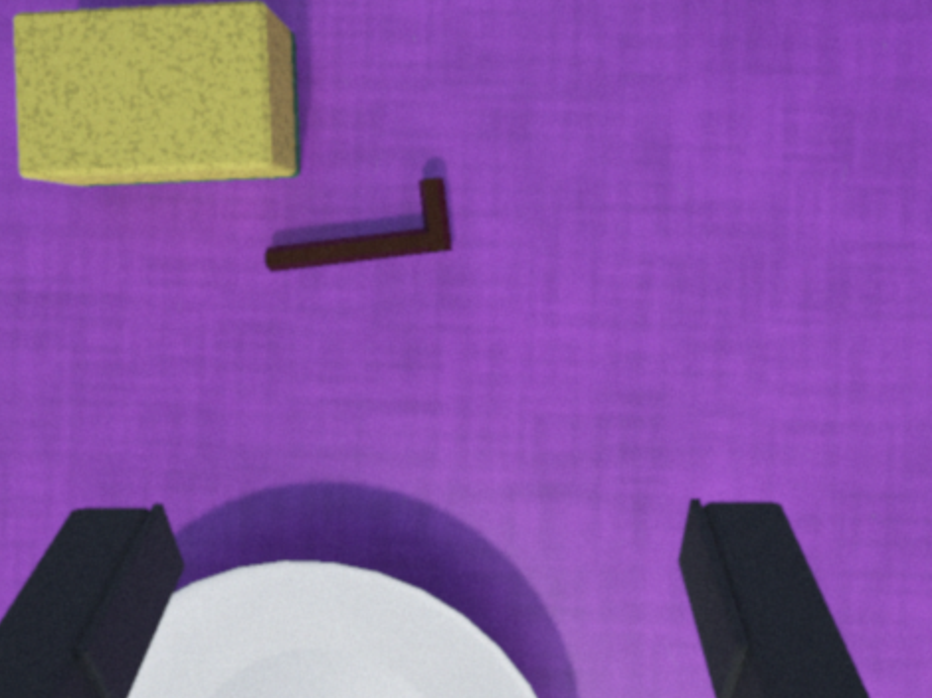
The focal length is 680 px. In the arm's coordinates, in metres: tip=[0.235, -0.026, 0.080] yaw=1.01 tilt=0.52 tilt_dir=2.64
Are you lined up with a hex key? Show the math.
Hex key: at (374, 242)
Where the gripper would land: (478, 365)
Offset right in the image ≈ -0.037 m
Offset up in the image ≈ 0.048 m
Image right, in the arm's axes = (cos(yaw), sin(yaw)) = (cos(1.01), sin(1.01)) = (0.532, 0.847)
Image up, in the arm's axes = (-sin(yaw), cos(yaw)) = (-0.847, 0.532)
Move = offset right × image right + offset up × image up = -0.037 × (0.532, 0.847) + 0.048 × (-0.847, 0.532) = (-0.060, -0.006) m
Target = tip + move = (0.235, -0.026) + (-0.060, -0.006) = (0.175, -0.032) m
Distance to move = √((-0.060)² + (-0.006)²) = 0.060 m
Lined up (within 0.02 m)? 0.060 ≥ 0.02, so no
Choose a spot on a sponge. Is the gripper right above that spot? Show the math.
Sponge: at (157, 93)
Where the gripper would land: (478, 365)
Offset right in the image ≈ -0.105 m
Offset up in the image ≈ 0.098 m
Image right, in the arm's axes = (cos(yaw), sin(yaw)) = (cos(1.01), sin(1.01)) = (0.532, 0.847)
Image up, in the arm's axes = (-sin(yaw), cos(yaw)) = (-0.847, 0.532)
Move = offset right × image right + offset up × image up = -0.105 × (0.532, 0.847) + 0.098 × (-0.847, 0.532) = (-0.139, -0.037) m
Target = tip + move = (0.235, -0.026) + (-0.139, -0.037) = (0.096, -0.063) m
Distance to move = √((-0.139)² + (-0.037)²) = 0.144 m
Lined up (within 0.02 m)? 0.144 ≥ 0.02, so no
